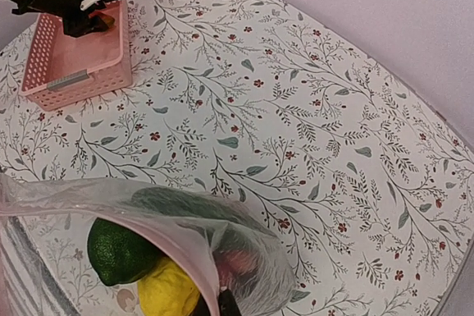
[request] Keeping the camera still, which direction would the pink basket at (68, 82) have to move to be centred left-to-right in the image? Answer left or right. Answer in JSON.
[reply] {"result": "right"}
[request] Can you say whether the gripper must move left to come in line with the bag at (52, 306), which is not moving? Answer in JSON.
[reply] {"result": true}
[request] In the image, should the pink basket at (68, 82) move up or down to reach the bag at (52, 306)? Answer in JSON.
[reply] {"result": "down"}
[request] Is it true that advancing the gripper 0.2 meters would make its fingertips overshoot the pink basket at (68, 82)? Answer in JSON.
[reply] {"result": false}
